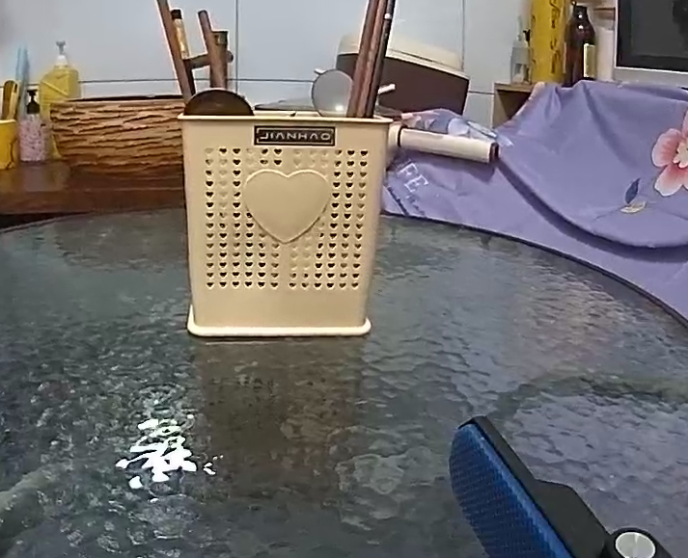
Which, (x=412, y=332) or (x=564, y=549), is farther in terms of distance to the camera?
(x=412, y=332)

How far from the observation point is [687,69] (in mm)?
962

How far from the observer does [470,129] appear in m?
1.04

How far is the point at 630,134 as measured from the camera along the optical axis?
1.01 m

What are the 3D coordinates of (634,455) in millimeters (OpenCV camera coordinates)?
(173, 101, 305)

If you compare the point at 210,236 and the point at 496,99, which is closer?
the point at 210,236

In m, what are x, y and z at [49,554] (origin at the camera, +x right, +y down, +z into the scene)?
(-0.114, 0.116, 0.202)

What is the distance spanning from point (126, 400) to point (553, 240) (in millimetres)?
790

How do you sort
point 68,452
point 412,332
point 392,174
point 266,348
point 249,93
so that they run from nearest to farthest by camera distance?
point 68,452
point 266,348
point 412,332
point 392,174
point 249,93

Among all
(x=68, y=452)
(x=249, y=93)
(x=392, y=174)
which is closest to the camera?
(x=68, y=452)

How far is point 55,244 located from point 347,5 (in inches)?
41.25

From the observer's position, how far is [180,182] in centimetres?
97.0

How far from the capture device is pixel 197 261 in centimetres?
39.7

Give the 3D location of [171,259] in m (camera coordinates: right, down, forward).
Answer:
(-0.176, -0.019, 0.587)

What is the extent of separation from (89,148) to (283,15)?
64.2 cm

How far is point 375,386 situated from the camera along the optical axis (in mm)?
371

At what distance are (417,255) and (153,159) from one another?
21.22 inches

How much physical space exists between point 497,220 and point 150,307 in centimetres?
68.7

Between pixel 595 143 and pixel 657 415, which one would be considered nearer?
pixel 657 415

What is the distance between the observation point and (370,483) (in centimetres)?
27.6

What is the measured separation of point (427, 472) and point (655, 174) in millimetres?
856

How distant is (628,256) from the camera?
2.836ft

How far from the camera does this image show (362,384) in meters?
0.37
